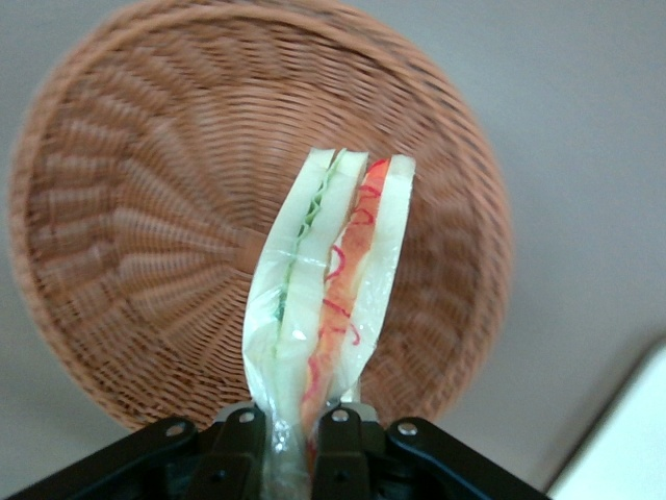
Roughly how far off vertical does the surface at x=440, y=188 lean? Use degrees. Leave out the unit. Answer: 28
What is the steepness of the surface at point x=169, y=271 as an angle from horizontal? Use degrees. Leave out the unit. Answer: 2
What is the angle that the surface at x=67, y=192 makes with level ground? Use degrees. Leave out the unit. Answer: 57
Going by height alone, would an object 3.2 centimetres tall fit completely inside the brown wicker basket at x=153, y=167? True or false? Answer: True.
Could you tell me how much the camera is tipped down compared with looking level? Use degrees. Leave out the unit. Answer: 75
